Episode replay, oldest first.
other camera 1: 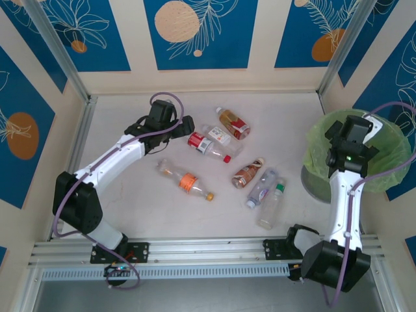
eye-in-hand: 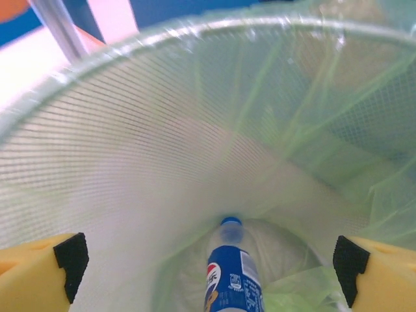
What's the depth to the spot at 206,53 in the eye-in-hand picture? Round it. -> 14 cm.
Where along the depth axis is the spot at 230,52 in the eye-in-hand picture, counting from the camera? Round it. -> 14 cm.
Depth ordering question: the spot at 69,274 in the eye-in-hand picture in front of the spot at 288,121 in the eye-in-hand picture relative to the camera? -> Yep.
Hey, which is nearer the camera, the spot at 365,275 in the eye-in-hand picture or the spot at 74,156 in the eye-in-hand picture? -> The spot at 365,275 in the eye-in-hand picture.
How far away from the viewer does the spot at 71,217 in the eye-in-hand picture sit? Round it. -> 17 cm.
